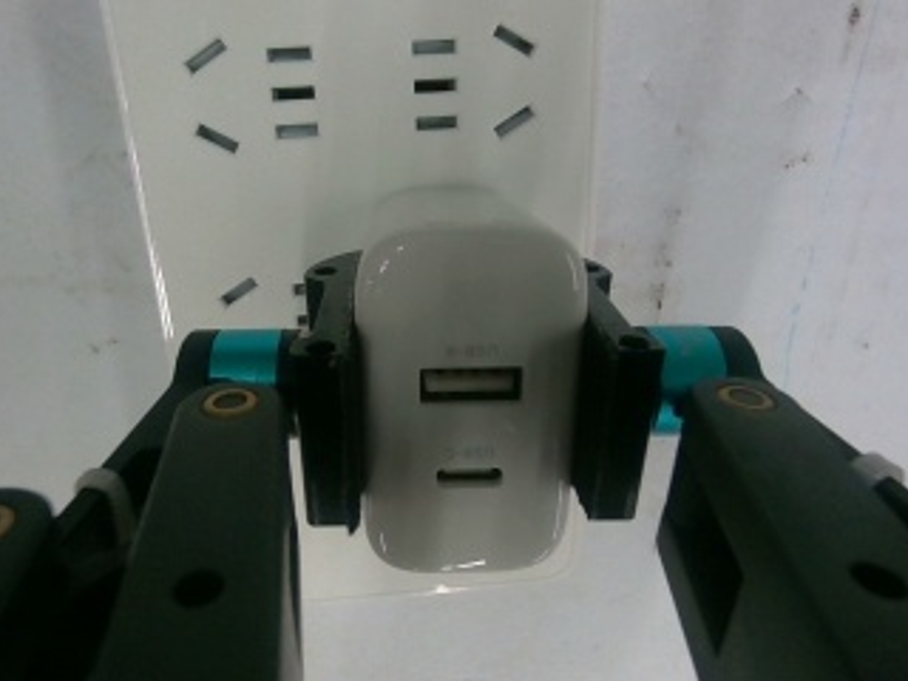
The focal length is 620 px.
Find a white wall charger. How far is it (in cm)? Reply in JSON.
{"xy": [472, 276], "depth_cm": 8.4}
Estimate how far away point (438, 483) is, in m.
0.093
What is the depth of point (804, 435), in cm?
6.6
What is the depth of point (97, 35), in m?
0.129
